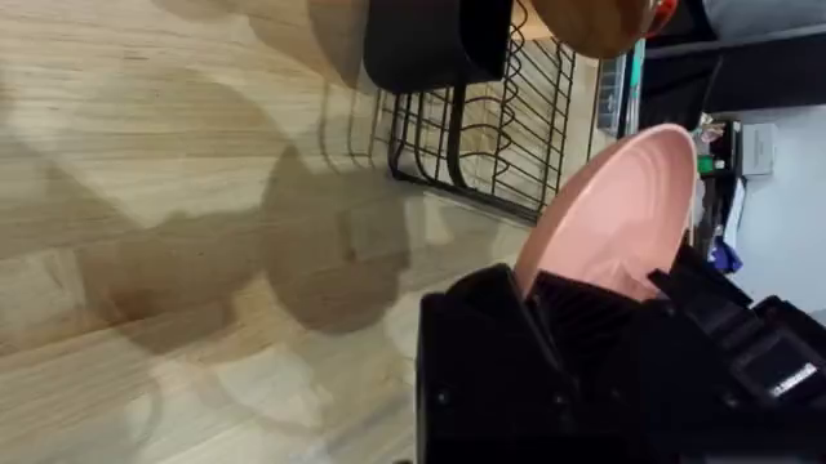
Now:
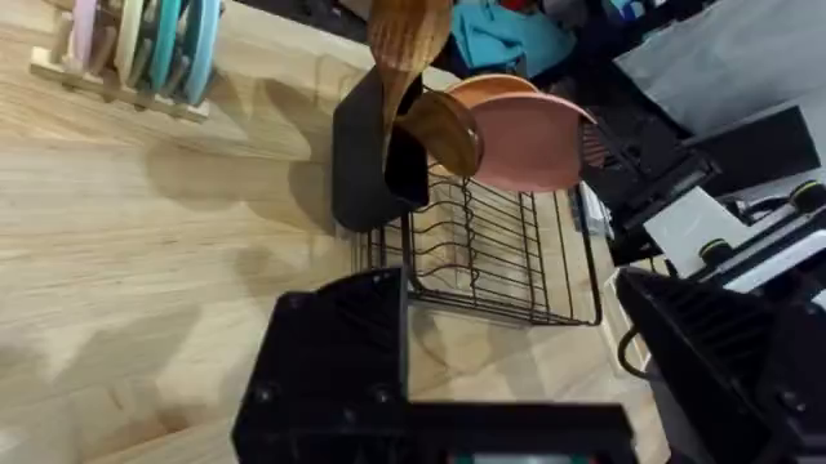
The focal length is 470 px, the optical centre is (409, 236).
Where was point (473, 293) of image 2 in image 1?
[492, 186]
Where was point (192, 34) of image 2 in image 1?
out of view
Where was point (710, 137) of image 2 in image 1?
[736, 44]
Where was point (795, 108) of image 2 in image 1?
out of view
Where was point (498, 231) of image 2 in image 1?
[530, 116]
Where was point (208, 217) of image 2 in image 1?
[194, 30]
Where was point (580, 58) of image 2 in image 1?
out of view
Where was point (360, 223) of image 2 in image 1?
[400, 83]
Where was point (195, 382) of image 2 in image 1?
[166, 259]
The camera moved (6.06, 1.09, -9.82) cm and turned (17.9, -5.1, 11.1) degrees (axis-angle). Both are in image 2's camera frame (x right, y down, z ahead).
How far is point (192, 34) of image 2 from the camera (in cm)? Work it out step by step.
Same point in image 1: out of view, so can't triangulate
Depth by eye ≈ 34.0 cm
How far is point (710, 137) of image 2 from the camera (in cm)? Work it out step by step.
Same point in image 1: (736, 44)
Lens distortion: small
Corrected for the turn = (736, 44) rotated by (-17.9, 5.1, -11.1) degrees = (738, 134)
Disparity in x = 738 - 710 = 28 px
Pixels from centre = 738 - 409 = 329 px
Depth = (focal length * move right - pixels from centre * move ahead) / disparity = (470 * 6.06 - 329 * (-9.82)) / 28 = (2848.2 - (-3230.78)) / 28 = 6078.98 / 28 = 217.1 cm
